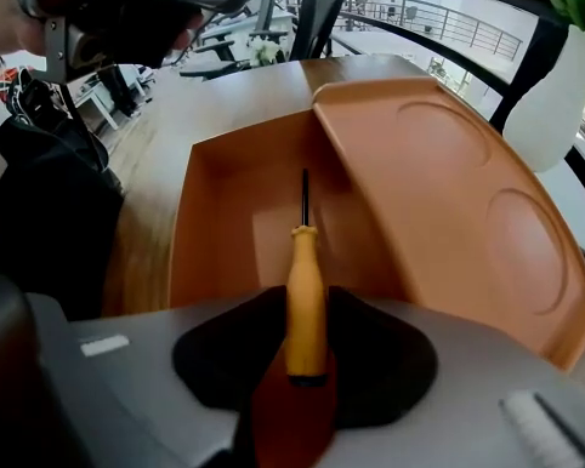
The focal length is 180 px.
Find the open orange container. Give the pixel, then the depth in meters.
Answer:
[206,221], 0.162 meters

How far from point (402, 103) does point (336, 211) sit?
0.115 meters

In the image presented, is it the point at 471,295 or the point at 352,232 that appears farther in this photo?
the point at 352,232

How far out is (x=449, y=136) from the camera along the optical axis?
9.6cm

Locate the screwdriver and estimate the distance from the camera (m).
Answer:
(307, 306), 0.101 m

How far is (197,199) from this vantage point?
15.0cm

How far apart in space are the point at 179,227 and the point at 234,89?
1.163ft

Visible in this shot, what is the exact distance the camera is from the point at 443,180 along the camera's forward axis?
8.7cm

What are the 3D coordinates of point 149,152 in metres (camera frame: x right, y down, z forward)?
(-0.256, -0.132, 0.263)

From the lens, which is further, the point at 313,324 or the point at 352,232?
the point at 352,232

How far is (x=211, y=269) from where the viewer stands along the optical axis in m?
0.155

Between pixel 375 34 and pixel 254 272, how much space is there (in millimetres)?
5297

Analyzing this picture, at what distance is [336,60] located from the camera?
31.0 centimetres

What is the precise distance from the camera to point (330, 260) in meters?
0.152

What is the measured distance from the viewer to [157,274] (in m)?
0.172

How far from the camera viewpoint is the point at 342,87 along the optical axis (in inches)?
4.64

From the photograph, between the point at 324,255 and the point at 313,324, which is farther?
the point at 324,255

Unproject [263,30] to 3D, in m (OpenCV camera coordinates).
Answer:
(-0.193, -1.099, 0.641)

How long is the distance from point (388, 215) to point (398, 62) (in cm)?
49.4
